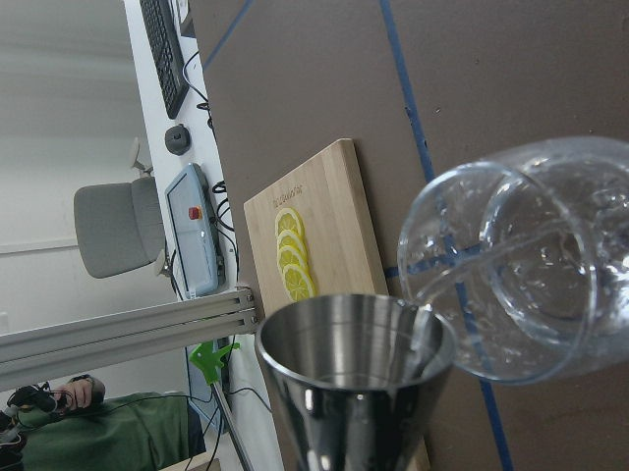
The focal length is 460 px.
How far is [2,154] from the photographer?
2.284m

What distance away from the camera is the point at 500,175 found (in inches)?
5.07

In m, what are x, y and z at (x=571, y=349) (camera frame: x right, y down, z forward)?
(0.066, 0.029, 0.117)

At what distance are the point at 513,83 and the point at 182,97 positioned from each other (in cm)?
94.8

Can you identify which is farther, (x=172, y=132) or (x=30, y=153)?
(x=30, y=153)

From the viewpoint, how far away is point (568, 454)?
318mm

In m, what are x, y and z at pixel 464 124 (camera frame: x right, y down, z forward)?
(0.116, -0.089, 0.356)

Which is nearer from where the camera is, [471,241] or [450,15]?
[471,241]

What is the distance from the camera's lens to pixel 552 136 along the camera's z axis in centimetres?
30.2

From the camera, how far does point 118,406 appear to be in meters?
1.499

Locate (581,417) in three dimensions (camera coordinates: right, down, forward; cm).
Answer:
(18.0, 12.1, 30.7)

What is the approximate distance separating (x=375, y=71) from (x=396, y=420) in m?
0.350

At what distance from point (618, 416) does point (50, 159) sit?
2.691 m

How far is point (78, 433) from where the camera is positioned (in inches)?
53.98

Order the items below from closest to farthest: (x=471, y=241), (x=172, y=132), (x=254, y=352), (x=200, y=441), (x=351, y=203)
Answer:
1. (x=471, y=241)
2. (x=351, y=203)
3. (x=254, y=352)
4. (x=172, y=132)
5. (x=200, y=441)

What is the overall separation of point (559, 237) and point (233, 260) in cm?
87.8

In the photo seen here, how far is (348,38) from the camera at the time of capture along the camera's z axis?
45.5 centimetres

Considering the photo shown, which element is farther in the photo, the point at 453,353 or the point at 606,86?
the point at 606,86

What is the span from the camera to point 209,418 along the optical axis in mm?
1131

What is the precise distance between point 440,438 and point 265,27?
1.675 feet

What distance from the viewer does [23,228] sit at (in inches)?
88.68

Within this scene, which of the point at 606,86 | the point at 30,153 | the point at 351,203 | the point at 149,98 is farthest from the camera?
the point at 30,153

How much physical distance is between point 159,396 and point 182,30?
3.816 feet
